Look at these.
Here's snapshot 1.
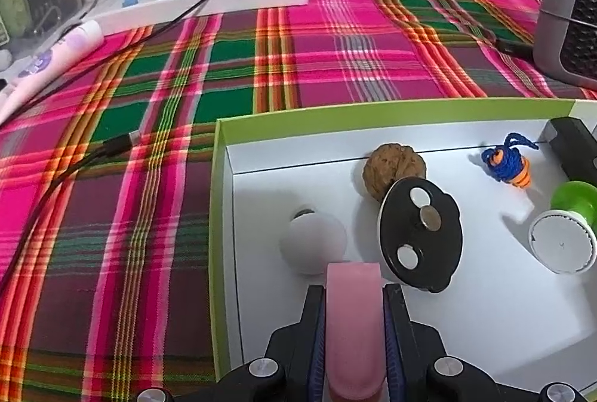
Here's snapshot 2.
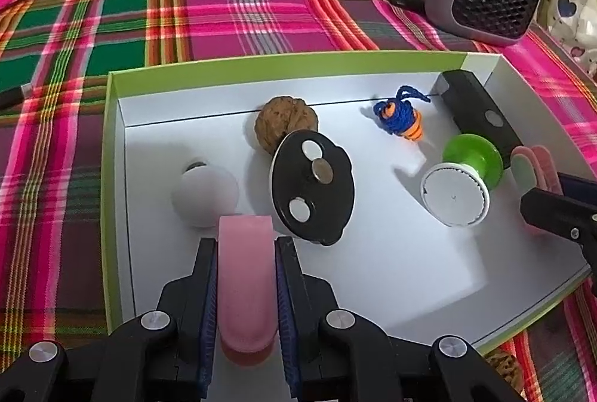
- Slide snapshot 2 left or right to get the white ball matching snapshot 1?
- right
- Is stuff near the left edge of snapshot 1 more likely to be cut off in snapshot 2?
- yes
